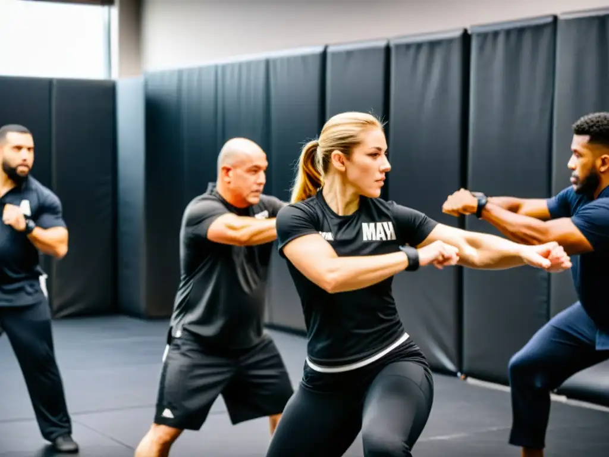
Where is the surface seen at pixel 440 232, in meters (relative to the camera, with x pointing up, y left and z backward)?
(-0.01, -0.49, -3.57)

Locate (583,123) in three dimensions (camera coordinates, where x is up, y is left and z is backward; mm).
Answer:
(499, -1325, -4688)

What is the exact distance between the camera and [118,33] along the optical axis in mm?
12203

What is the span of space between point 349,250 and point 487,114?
404 centimetres

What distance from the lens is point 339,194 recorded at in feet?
11.7

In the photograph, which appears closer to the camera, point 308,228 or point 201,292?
point 308,228

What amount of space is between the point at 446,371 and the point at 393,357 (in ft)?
14.3

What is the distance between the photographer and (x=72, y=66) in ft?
39.2

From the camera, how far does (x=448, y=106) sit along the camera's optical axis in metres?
7.50

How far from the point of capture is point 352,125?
137 inches

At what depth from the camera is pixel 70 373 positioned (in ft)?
25.7

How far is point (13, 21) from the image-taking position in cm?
1172

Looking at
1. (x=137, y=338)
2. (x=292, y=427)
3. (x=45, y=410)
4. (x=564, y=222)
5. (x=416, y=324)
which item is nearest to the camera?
(x=292, y=427)

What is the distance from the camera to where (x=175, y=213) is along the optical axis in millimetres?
10555

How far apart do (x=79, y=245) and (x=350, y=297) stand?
305 inches

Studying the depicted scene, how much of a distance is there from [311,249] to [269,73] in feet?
20.4

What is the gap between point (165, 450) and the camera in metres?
4.44

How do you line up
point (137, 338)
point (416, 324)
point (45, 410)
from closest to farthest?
point (45, 410) → point (416, 324) → point (137, 338)

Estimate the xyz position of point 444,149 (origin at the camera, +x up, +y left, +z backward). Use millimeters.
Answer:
(610, -1075, -7566)

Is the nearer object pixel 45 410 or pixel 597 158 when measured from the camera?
pixel 597 158

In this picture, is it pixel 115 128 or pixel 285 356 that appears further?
pixel 115 128

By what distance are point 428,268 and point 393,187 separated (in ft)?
2.51

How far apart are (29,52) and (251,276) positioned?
800 cm
